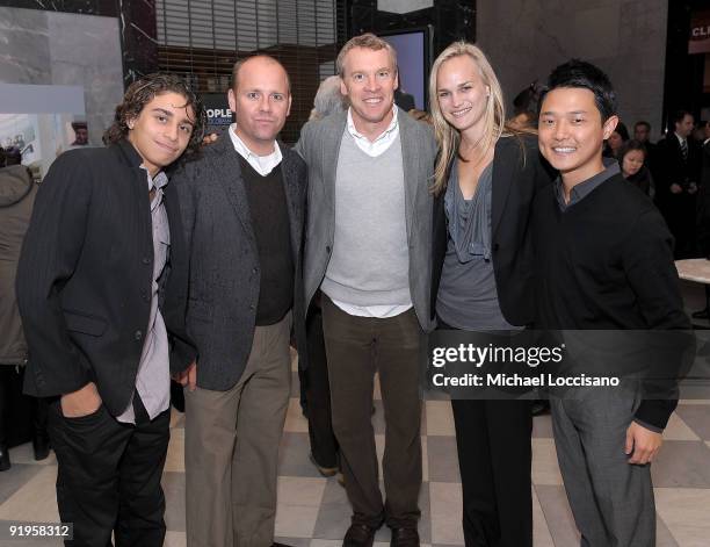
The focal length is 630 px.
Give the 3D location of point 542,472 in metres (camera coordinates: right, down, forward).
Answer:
(0.95, 1.00, 3.21)

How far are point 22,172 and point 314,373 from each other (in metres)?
1.82

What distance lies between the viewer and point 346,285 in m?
2.35

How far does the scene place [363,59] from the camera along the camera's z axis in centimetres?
222

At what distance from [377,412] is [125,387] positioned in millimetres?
2405

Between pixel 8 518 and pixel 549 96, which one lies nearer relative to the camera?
pixel 549 96

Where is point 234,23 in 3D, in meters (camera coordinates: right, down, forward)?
(-1.37, -2.86, 7.25)

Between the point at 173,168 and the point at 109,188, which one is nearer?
the point at 109,188

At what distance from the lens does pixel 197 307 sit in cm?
211

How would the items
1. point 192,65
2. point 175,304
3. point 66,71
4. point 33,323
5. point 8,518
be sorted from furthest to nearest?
point 192,65
point 66,71
point 8,518
point 175,304
point 33,323

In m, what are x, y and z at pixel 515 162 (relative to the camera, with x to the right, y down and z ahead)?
(0.53, -0.37, 2.08)

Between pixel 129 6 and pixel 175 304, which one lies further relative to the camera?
pixel 129 6

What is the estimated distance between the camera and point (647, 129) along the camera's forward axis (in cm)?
822

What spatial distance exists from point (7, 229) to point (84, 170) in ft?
5.85

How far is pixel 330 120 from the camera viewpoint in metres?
2.43

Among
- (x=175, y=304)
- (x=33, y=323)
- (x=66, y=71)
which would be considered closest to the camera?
(x=33, y=323)

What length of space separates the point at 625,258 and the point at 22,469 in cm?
321

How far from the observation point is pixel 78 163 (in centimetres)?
169

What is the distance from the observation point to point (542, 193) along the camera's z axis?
1.96 metres

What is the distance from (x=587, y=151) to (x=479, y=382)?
0.86m

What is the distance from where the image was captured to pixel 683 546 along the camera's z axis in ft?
8.46

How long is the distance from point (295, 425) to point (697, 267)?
115 inches

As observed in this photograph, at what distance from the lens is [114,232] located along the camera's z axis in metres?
1.75
